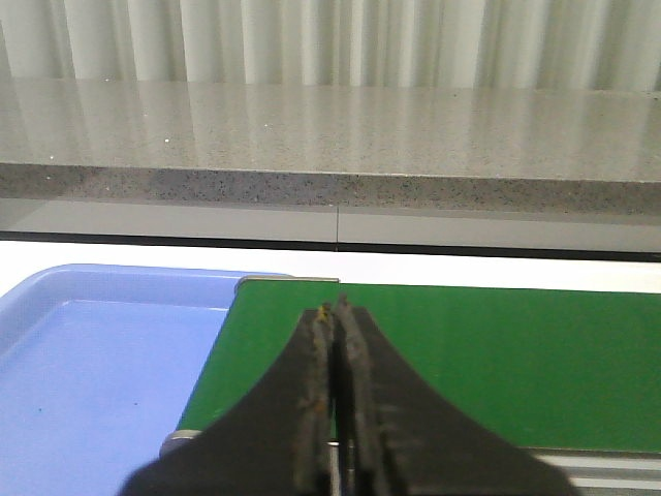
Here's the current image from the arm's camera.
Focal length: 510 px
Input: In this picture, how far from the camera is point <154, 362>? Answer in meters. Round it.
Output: 0.39
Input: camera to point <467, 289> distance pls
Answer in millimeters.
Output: 380
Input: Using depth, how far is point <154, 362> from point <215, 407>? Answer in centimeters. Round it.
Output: 14
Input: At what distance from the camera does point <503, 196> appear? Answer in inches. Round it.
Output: 21
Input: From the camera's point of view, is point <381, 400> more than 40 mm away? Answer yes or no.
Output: yes
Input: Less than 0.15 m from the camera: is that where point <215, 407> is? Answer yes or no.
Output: no
